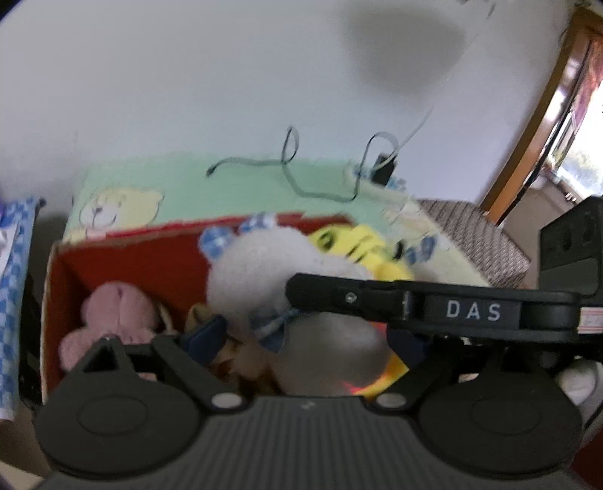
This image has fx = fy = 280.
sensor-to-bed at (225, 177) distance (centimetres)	53.3
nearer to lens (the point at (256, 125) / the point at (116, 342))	point at (116, 342)
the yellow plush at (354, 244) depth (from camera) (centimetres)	23.2
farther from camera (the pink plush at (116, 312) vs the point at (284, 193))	point at (284, 193)
